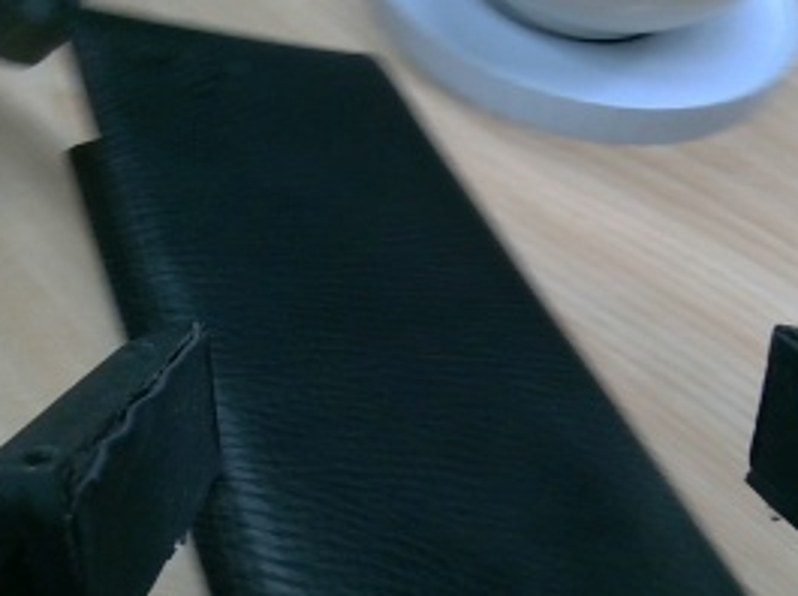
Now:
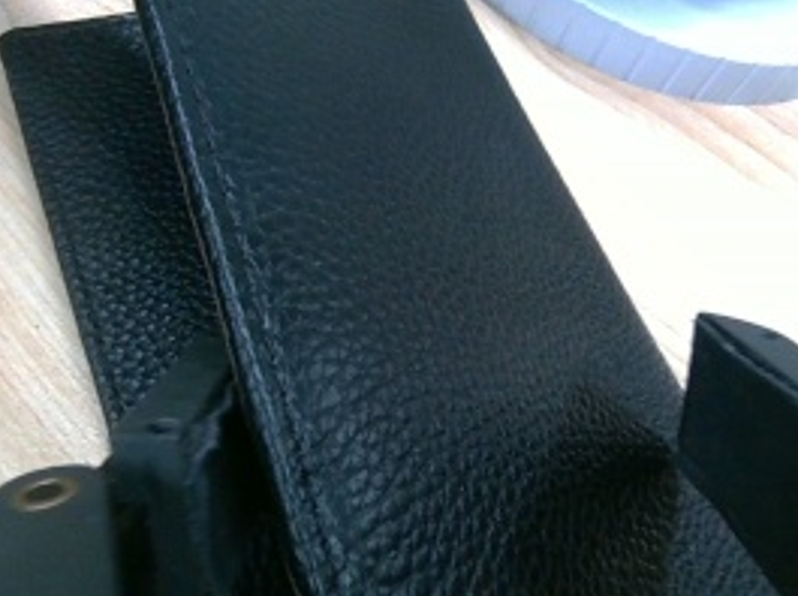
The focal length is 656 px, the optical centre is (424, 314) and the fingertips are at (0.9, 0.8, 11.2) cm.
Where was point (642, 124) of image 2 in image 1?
[579, 170]
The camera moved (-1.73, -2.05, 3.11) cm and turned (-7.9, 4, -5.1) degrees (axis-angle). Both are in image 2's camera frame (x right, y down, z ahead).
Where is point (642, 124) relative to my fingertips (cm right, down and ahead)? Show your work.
Same point in image 1: (579, 170)
Lens distortion: small
Corrected for the turn = (579, 170) rotated by (7.9, -4, 5.1) degrees = (553, 88)
Shift in x = 553 - 642 = -89 px
Pixels from centre = 553 - 424 = 129 px
Depth = (focal length × move right - pixels from centre × move ahead) / shift = (656 × (-1.73) - 129 × 3.11) / (-89) = (-1134.88 - 401.19) / (-89) = -1536.07 / (-89) = 17.3 cm
Right of the camera = (x - centre x) × depth / focal length = (642 - 424) × 17.3 / 656 = 5.7 cm
Down from the camera = (y - centre y) × depth / focal length = (124 - 314) × 17.3 / 656 = -5.0 cm
Offset = (right, down, depth) - fingertips = (5.7, -5.0, 17.3) - (0.9, 0.8, 11.2) = (4.8, -5.8, 6.1) cm
Is that point where the fingertips would close? no
